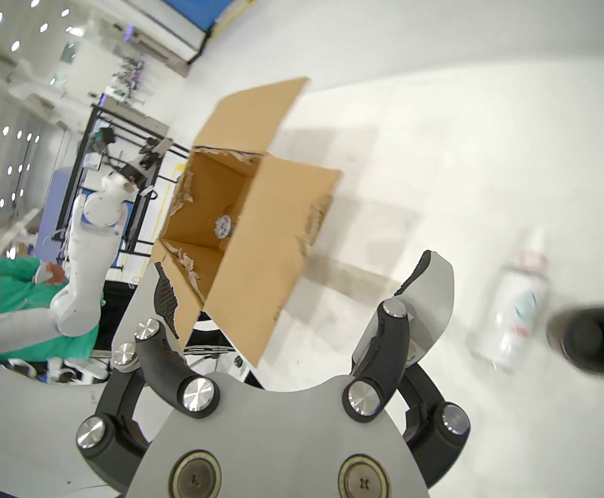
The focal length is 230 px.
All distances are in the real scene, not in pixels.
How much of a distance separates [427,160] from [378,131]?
0.347ft

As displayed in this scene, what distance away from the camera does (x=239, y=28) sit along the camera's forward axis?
2.955 m

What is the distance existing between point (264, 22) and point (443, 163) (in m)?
3.257

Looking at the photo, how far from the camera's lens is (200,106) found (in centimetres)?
331.7

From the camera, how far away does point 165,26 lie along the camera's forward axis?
3.510 meters

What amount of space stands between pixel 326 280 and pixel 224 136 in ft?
1.008

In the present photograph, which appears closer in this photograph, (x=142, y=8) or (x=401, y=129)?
(x=401, y=129)

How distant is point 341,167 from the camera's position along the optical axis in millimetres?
408

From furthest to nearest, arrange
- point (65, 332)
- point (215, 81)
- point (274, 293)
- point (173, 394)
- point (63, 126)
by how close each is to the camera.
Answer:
point (63, 126), point (215, 81), point (65, 332), point (274, 293), point (173, 394)

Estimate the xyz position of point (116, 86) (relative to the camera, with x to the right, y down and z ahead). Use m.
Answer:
(-3.109, -2.892, 3.964)

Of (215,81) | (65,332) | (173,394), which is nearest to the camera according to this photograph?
(173,394)

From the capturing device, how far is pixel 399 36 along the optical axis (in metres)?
1.146

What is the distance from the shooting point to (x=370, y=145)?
0.373 meters

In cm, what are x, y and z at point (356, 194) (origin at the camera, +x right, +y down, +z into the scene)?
(11.3, -8.1, 37.4)

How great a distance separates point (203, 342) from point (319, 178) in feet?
3.388

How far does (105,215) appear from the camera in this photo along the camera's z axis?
54.0cm

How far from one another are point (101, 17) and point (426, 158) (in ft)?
18.591

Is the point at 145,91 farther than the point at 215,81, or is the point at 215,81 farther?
the point at 145,91

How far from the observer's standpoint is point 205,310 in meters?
0.324

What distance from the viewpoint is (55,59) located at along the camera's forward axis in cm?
338.8

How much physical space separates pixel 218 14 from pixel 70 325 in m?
4.735

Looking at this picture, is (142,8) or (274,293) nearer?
(274,293)

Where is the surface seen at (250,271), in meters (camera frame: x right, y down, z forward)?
(-0.047, 0.035, 0.282)
